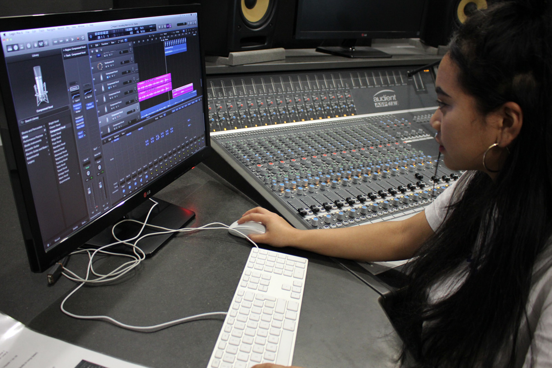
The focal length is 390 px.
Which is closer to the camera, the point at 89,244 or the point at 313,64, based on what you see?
the point at 89,244

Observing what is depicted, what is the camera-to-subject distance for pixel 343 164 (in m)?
1.24

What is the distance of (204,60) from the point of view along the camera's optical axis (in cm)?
106

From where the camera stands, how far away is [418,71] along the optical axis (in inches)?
74.4

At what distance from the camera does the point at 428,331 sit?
0.79 meters

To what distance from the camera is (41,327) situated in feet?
2.27

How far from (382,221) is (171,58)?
0.66 metres

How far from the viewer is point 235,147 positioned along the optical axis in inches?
50.4

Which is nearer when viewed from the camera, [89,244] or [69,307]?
[69,307]

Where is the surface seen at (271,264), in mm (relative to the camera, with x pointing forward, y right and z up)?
(847, -10, -174)

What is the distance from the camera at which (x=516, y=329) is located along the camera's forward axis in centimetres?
66

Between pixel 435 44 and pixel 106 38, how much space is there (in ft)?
5.96

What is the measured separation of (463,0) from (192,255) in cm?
188

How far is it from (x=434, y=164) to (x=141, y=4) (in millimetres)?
1267

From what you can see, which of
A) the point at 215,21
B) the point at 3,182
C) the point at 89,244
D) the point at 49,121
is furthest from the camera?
the point at 215,21

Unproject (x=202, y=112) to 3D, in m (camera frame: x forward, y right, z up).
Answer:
(1.10, -0.21, 0.20)

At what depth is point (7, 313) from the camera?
2.35 feet

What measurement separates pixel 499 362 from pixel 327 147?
83cm

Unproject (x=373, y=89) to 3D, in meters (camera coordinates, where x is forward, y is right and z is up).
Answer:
(1.76, 0.44, 0.43)

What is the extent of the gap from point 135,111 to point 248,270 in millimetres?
426

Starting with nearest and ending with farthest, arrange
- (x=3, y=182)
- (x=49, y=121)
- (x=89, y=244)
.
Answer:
(x=49, y=121)
(x=89, y=244)
(x=3, y=182)

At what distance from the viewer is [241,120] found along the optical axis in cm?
143

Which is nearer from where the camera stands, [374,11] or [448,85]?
[448,85]
